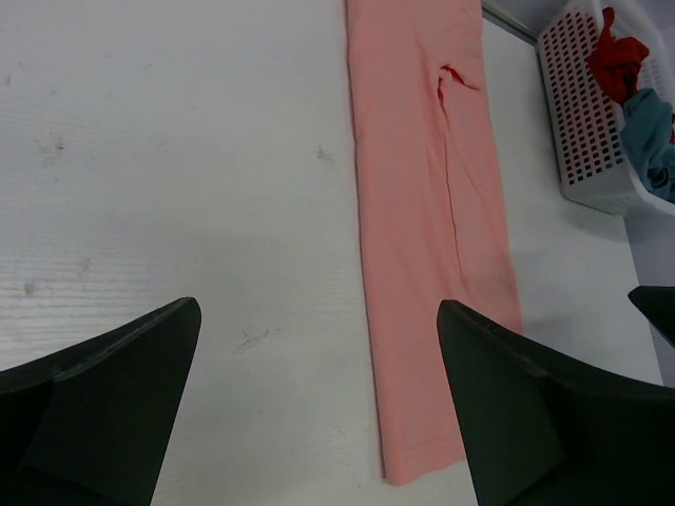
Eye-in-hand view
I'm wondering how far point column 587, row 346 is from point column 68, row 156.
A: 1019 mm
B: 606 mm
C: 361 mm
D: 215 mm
B: 606 mm
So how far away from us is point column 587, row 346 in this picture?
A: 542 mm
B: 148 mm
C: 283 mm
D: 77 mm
A: 542 mm
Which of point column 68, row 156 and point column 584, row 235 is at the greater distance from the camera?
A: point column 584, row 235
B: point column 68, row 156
A: point column 584, row 235
